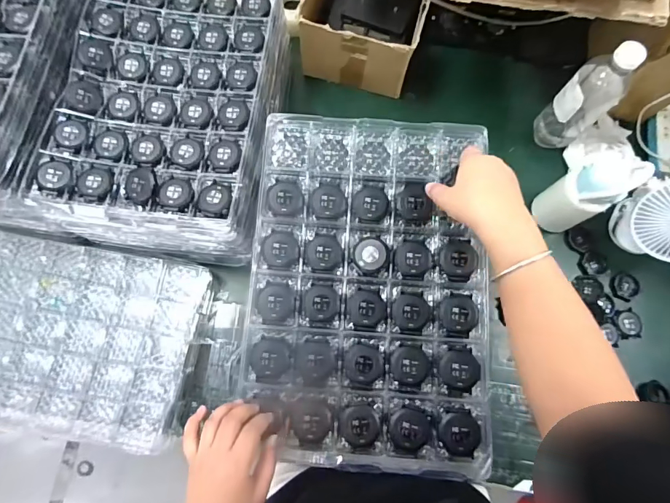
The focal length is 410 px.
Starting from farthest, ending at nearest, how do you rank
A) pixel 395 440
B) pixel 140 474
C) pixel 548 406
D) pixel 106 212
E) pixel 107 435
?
1. pixel 140 474
2. pixel 107 435
3. pixel 106 212
4. pixel 395 440
5. pixel 548 406

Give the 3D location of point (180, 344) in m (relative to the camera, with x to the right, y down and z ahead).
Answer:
(-0.262, 0.158, 0.692)

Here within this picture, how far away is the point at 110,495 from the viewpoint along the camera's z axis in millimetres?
1332

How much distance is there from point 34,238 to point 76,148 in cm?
23.6

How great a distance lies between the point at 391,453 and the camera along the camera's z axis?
482 mm

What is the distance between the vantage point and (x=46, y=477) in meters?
1.34

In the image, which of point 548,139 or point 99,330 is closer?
point 99,330

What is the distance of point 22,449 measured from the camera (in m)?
1.38

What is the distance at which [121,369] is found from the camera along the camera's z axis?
2.223 feet

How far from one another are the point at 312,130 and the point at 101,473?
4.593ft

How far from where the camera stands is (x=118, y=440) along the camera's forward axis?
648mm

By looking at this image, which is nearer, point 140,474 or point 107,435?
point 107,435

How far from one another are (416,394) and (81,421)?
1.769ft

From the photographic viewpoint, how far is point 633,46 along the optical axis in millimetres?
605

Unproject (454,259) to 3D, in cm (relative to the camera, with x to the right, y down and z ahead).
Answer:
(15.5, 1.0, 52.5)

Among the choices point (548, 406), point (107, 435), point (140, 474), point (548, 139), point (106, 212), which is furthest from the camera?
point (140, 474)

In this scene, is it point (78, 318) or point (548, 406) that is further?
point (78, 318)

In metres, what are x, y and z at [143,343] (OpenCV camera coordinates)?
(-0.325, 0.156, 0.689)

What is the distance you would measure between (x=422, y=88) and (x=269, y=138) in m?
0.44

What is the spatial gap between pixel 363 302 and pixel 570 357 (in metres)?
0.23

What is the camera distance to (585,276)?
759mm

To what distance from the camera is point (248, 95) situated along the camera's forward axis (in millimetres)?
623

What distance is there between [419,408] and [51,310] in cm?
62.9
